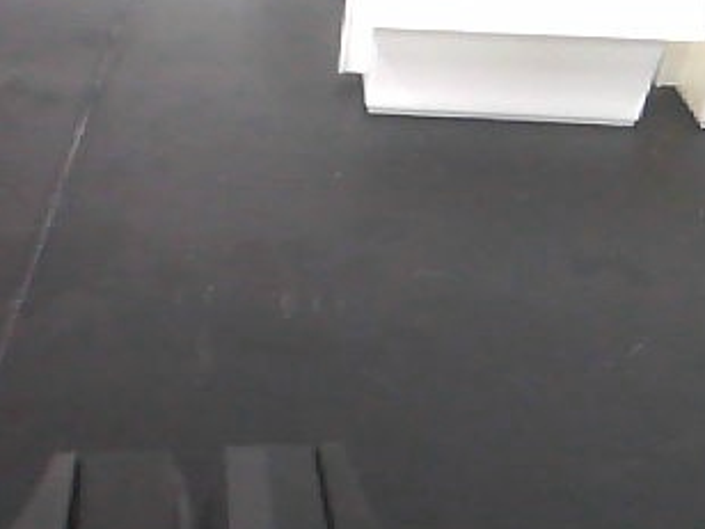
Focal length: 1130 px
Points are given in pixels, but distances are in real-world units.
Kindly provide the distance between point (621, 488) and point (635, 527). I get 1.5 cm.
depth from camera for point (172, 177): The camera is 48.7 cm from point (172, 177).
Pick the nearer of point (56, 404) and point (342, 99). Pretty sure it's point (56, 404).
